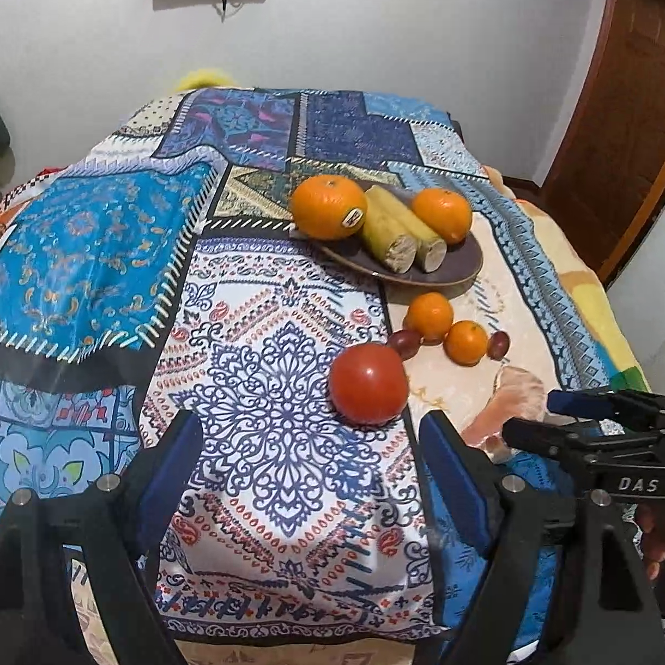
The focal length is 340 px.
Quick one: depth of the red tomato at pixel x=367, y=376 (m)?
0.183m

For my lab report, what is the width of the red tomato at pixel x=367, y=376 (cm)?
4.6cm

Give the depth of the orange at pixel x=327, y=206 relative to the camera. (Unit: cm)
25.1cm

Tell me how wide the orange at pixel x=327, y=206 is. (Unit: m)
0.063m

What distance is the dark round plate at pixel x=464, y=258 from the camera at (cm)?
31.2cm

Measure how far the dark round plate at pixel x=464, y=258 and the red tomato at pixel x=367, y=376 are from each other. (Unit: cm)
20.4cm

